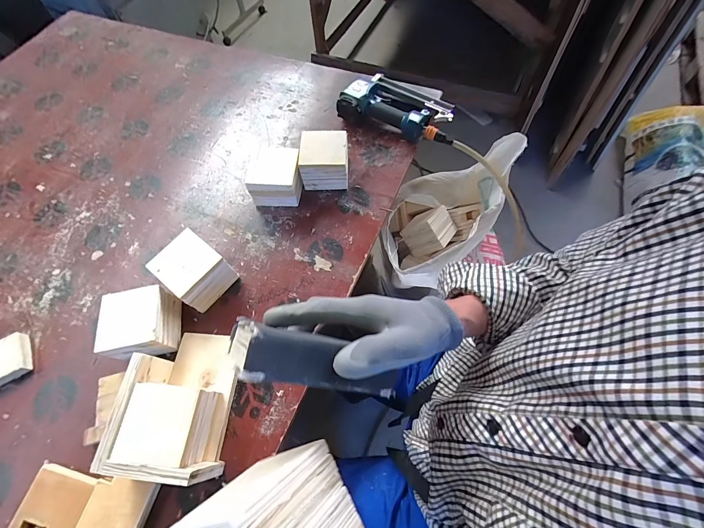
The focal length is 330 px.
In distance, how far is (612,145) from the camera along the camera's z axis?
142.8 cm

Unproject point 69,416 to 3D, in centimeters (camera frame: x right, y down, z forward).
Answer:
(-43.8, 23.7, 50.5)

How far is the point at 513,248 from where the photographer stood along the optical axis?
1.37m

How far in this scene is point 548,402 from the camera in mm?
252

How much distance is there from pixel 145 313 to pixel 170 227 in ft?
0.72

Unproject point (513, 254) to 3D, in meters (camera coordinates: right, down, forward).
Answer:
(0.682, -0.040, 1.381)

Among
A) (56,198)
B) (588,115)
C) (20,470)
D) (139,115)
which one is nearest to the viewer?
(20,470)

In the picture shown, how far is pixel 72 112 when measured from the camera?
2.555 feet

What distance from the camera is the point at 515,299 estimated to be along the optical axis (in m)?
0.34

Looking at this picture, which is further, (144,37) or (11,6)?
(11,6)

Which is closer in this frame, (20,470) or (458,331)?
(458,331)

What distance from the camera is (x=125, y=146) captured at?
0.74 m

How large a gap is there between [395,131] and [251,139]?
32.4 centimetres

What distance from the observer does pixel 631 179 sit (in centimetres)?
136.1

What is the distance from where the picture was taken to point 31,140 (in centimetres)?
75.0

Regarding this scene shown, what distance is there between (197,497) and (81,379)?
273mm

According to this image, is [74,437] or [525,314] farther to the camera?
[74,437]

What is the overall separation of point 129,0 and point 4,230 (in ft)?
4.20

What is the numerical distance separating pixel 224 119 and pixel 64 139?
1.204ft

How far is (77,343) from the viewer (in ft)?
1.81

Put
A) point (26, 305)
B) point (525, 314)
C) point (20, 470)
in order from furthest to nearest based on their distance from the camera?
point (26, 305) → point (20, 470) → point (525, 314)

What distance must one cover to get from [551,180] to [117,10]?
2.00 metres

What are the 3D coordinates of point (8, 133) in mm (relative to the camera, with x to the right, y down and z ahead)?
(-803, -306, 759)
